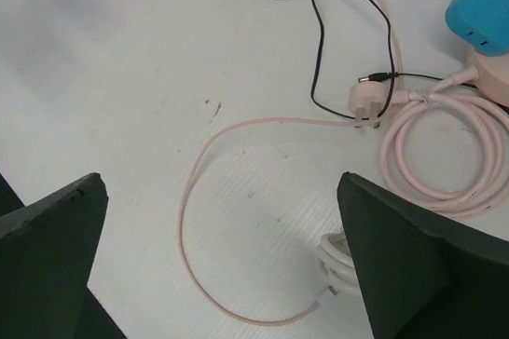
1. I want to know how far the blue plug at <493, 6> is from the camera.
About 11.8 inches
2. Give the horizontal offset in the image from the fingertips to the blue plug at <493, 6>.
8.0 inches right
